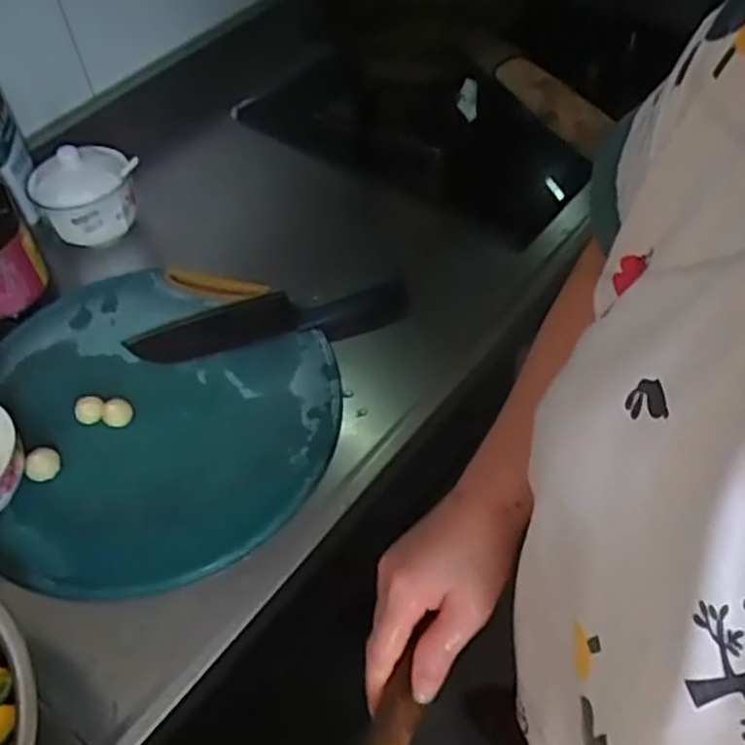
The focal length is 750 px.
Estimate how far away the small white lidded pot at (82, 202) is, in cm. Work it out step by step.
Edges: (28, 196), (135, 196)
True size across the view ≈ 11.7 cm
Size in the image = 135 - 28 = 107 px
Depth = focal length × true size / size in the image = 750 × 11.7 / 107 = 82.0 cm
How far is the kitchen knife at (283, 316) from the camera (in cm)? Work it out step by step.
Edges: (122, 341), (408, 304)
True size across the view ≈ 28.6 cm
Size in the image = √((408 - 122)² + (341 - 304)²) = 288 px
Depth = focal length × true size / size in the image = 750 × 28.6 / 288 = 74.5 cm
